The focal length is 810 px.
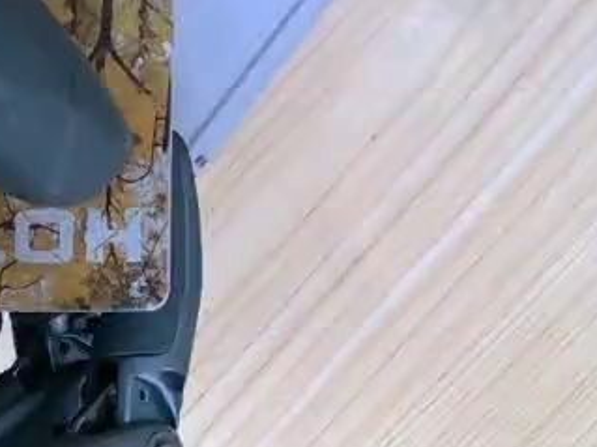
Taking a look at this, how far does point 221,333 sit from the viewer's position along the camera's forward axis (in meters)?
0.21

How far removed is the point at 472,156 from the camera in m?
0.22

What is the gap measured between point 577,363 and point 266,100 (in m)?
0.14

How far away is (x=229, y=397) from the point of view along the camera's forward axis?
215 mm

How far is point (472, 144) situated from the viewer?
0.22 m

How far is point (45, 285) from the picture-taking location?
0.376 ft

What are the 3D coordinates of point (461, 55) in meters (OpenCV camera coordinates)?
(0.037, -0.040, 0.209)

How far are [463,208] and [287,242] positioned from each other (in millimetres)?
49

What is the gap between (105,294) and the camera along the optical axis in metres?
0.12

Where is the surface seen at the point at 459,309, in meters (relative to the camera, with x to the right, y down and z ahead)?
(0.042, 0.024, 0.238)

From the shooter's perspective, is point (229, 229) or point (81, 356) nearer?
point (81, 356)

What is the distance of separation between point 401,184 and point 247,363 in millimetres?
60

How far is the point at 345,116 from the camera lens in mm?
202

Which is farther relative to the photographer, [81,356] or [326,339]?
[326,339]

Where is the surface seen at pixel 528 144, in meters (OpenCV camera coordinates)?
(0.057, -0.020, 0.227)

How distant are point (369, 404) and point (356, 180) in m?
0.07

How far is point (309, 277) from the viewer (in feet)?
0.70

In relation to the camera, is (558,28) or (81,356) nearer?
(81,356)

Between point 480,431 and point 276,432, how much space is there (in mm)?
69

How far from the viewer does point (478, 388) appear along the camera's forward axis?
253mm
